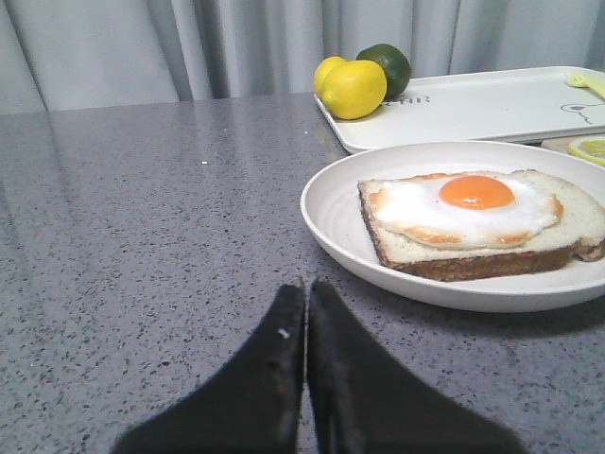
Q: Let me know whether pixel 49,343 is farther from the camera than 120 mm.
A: yes
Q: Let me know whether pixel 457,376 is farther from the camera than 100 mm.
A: yes
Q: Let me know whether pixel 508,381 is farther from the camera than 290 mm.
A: no
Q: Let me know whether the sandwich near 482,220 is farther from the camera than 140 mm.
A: yes
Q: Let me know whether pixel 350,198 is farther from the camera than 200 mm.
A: yes
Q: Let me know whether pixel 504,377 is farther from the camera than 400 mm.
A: no
